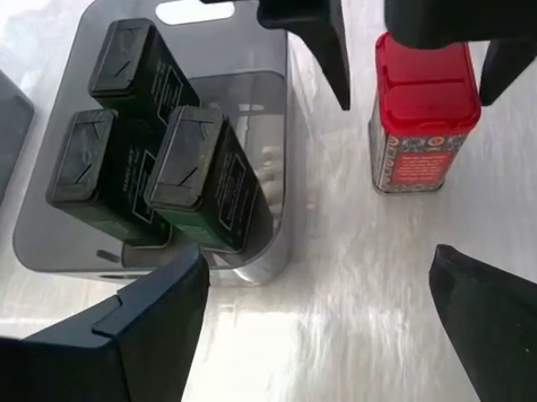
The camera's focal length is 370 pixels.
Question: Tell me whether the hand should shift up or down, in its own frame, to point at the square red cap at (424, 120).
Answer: Up.

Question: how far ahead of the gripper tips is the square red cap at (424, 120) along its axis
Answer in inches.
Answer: 3.0 in.

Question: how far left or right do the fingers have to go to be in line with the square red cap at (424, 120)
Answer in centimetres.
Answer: Right: 5.5 cm.

